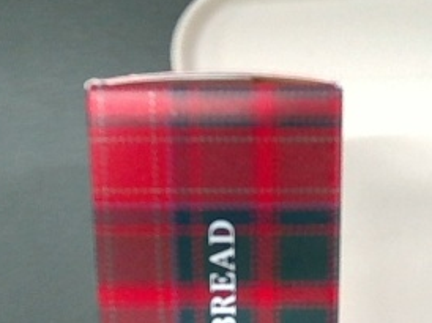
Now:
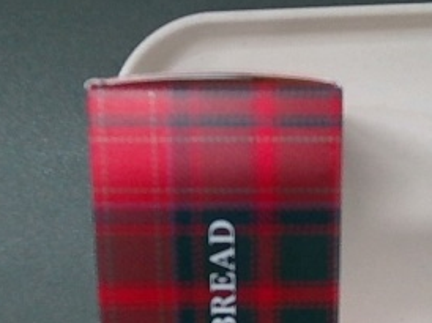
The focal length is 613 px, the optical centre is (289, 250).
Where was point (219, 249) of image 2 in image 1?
moved
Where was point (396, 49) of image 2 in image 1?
[359, 5]
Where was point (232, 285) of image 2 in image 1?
moved
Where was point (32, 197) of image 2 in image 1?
hidden
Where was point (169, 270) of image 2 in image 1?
moved
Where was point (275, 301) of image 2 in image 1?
moved
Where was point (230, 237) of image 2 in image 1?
moved
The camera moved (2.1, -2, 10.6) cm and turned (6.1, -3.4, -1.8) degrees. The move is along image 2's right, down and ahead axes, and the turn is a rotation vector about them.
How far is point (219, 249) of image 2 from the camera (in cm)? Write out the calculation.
Same point in image 1: it moved, so can't triangulate
Depth: about 9.9 cm
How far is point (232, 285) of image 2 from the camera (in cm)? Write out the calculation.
Same point in image 1: it moved, so can't triangulate
Depth: about 10.0 cm
